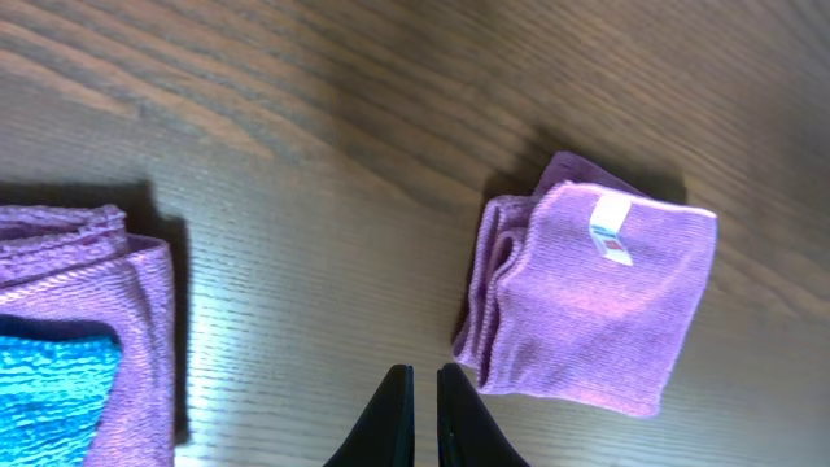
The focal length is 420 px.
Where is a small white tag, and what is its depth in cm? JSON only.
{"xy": [612, 208], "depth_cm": 22.5}
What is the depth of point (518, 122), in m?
0.243
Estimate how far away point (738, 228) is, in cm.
32.1
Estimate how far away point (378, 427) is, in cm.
6.6
